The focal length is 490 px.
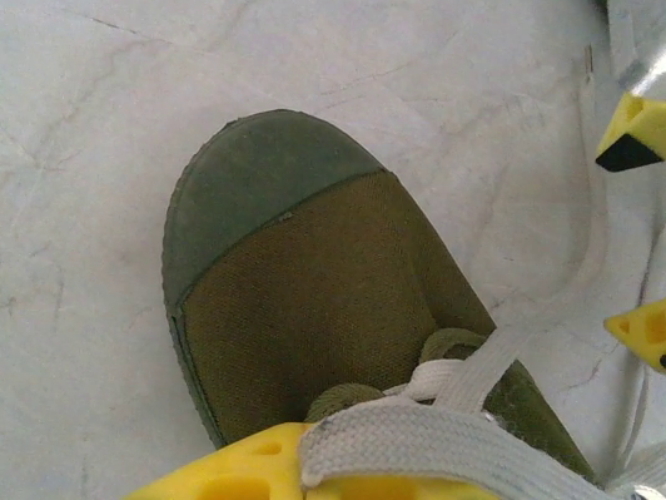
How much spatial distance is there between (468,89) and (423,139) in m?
0.04

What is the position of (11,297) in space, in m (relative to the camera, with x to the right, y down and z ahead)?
(-0.107, 0.016, 0.156)

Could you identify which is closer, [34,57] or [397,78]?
[34,57]

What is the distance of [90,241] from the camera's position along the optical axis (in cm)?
16.9

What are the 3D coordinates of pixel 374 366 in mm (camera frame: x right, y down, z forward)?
(11, 32, 136)

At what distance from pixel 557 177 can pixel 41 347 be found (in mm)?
237

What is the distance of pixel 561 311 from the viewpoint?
8.87 inches

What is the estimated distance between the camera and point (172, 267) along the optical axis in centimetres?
14.6

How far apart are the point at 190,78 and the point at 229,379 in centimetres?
12.9

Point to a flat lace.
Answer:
(461,451)

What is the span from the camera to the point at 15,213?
16.4 cm

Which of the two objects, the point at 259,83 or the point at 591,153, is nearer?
the point at 259,83

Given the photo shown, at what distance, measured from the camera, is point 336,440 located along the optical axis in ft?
0.23

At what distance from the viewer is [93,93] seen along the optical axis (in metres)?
0.19

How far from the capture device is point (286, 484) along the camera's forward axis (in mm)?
68

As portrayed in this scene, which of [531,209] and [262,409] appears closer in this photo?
[262,409]

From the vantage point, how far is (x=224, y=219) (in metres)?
0.15

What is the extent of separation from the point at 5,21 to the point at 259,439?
0.20 metres
